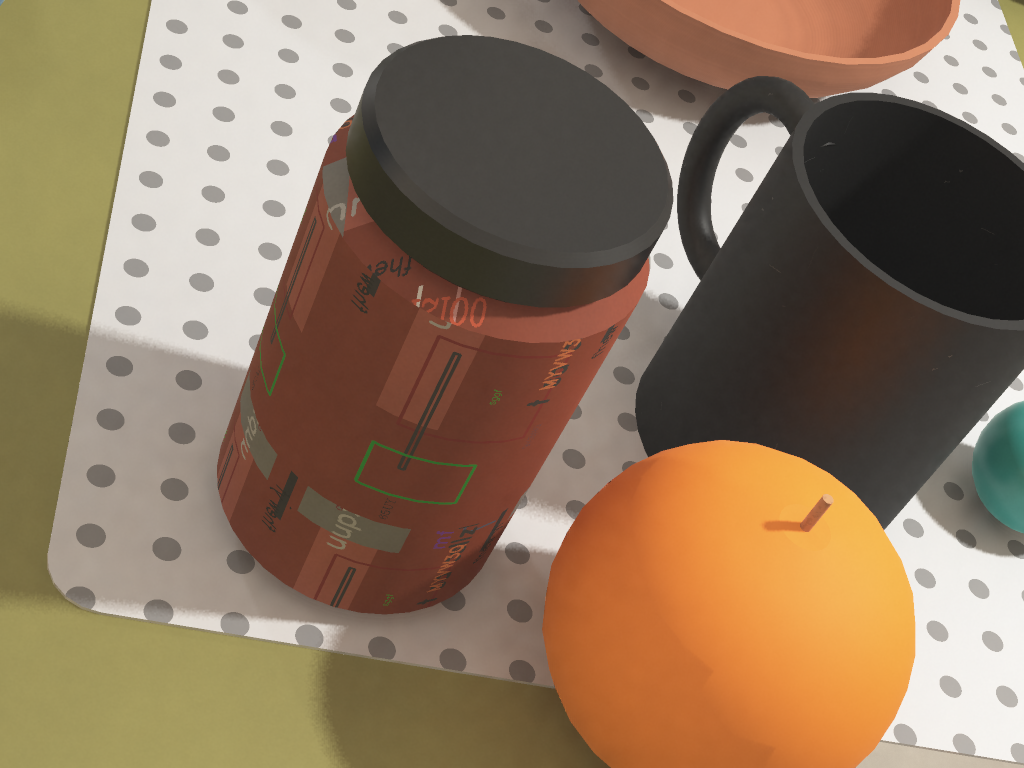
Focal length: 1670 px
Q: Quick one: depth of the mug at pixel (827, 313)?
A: 39.3 cm
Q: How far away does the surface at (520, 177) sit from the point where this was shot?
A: 31.6 cm
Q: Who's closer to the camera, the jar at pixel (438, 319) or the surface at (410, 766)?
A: the jar at pixel (438, 319)
